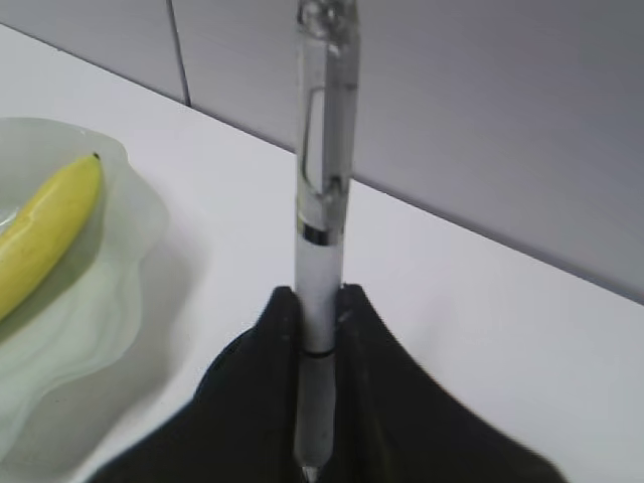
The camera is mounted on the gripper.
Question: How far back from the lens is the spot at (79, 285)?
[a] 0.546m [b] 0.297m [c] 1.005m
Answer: [b]

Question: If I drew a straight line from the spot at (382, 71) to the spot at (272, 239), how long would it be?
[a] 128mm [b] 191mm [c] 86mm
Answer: [a]

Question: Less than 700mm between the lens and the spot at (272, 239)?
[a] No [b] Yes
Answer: [b]

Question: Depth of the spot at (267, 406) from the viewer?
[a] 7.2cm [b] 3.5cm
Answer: [a]

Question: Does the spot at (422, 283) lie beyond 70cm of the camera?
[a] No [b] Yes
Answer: [a]

